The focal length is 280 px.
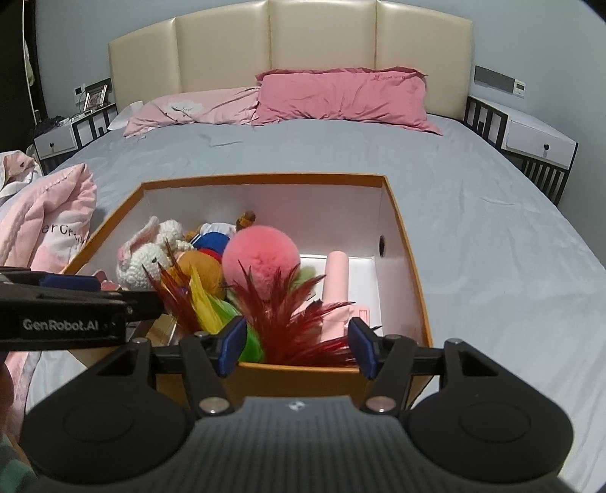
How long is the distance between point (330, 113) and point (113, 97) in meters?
1.300

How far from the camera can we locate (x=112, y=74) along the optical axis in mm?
1093

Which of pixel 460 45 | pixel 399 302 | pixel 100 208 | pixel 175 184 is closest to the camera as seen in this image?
pixel 399 302

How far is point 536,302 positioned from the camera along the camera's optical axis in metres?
0.269

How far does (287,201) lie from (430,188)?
34.7 centimetres

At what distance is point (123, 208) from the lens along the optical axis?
282mm

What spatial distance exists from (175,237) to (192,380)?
268 millimetres

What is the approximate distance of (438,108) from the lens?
103.8 cm

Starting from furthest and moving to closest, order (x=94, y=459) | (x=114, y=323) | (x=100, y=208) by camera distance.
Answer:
(x=100, y=208)
(x=114, y=323)
(x=94, y=459)

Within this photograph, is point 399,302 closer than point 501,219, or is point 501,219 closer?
point 399,302

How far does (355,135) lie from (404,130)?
0.667ft

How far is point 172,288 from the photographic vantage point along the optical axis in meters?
0.177

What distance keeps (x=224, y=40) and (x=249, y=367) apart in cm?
135.1

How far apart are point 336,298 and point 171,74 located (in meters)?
1.384

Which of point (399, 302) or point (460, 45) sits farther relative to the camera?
point (460, 45)

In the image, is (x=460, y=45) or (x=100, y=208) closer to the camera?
(x=100, y=208)

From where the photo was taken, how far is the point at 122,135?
1000 mm

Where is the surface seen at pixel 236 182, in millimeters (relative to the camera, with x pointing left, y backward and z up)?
(62, -301, 79)

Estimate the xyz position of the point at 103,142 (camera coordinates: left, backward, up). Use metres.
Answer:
(0.850, -0.994, 0.506)

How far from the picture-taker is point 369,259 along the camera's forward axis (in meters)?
0.346

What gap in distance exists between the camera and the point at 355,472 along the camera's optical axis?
3.7 cm

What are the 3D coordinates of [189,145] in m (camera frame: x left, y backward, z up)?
(0.310, -0.763, 0.324)

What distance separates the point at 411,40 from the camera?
0.869m
